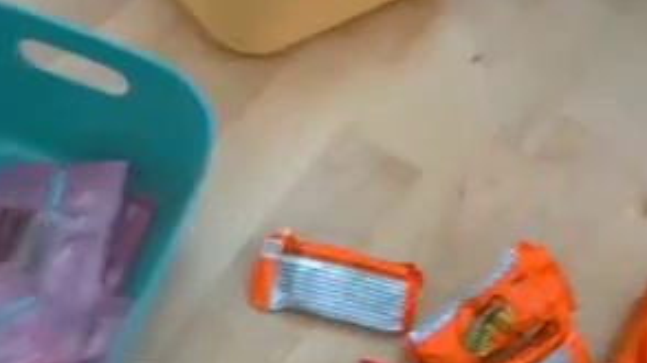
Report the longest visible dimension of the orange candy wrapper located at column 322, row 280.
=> Around 7.7 centimetres long.
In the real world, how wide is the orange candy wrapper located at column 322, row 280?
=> I'd estimate 3.1 centimetres.
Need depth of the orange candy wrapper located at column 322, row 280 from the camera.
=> About 32.2 centimetres.
